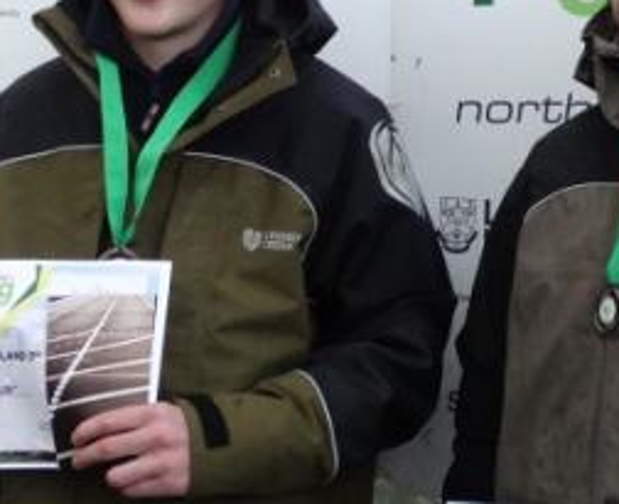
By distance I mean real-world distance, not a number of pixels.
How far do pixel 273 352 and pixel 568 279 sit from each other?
50 centimetres

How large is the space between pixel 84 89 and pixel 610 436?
3.49 feet

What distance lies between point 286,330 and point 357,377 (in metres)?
0.14

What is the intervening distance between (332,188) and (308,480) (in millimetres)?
451

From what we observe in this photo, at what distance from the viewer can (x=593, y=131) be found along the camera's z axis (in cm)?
195

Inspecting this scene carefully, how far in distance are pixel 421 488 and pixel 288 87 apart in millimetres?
1151

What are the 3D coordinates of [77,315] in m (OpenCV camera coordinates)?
(-0.33, 0.09, 2.02)

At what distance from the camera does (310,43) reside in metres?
2.24

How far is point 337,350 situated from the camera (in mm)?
2119

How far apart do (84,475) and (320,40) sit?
0.78m

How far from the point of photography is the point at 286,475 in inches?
80.3

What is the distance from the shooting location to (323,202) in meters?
2.14

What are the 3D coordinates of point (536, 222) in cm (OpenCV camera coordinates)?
(33, -4, 194)

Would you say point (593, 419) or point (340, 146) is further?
point (340, 146)

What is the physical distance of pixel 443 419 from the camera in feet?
9.59

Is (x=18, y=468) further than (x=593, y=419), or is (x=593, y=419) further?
(x=18, y=468)

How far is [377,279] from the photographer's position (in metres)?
2.15

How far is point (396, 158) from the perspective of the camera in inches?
90.8

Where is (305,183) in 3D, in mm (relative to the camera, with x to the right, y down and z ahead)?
(-5, -109, 2132)

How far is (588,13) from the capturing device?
2.76 m
